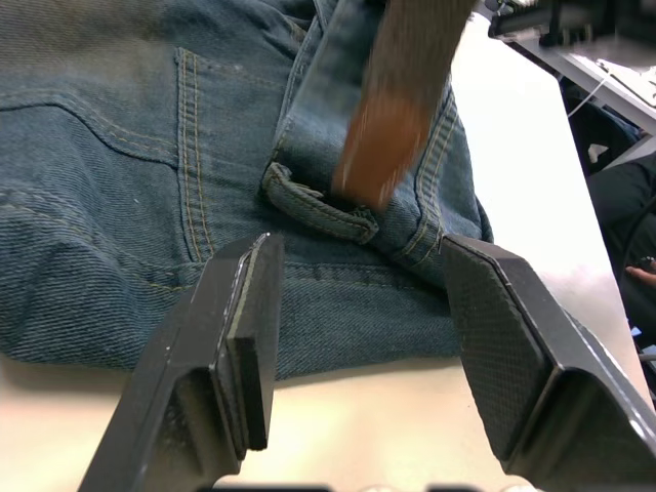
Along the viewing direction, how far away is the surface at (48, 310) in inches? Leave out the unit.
4.2

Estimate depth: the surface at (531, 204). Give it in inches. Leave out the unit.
12.8

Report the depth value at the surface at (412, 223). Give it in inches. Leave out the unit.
7.0

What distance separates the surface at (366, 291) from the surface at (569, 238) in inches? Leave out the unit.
9.0

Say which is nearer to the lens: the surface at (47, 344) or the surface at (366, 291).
surface at (47, 344)

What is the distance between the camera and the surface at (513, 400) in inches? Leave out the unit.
2.5

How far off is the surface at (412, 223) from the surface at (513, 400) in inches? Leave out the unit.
4.7

